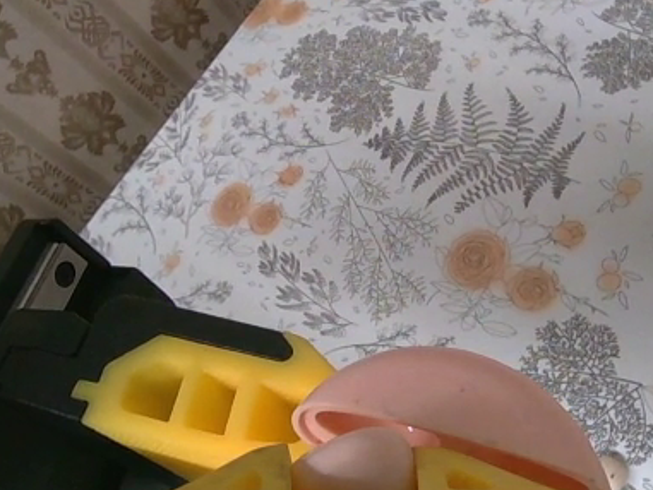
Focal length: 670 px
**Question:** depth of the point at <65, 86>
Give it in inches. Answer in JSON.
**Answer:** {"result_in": 25.3}

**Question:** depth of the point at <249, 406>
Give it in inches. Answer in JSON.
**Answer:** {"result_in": 4.7}

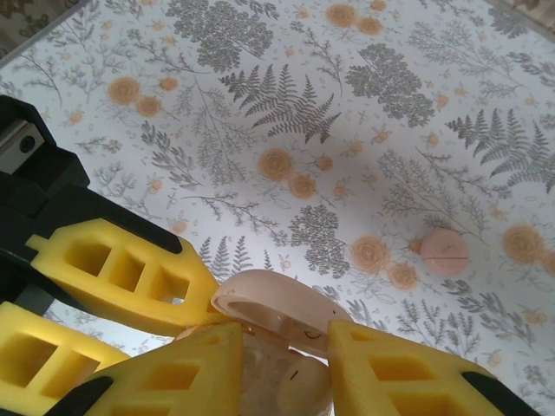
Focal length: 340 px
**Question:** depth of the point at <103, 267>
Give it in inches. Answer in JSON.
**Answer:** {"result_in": 3.7}

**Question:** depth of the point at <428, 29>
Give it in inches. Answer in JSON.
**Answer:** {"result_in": 18.0}

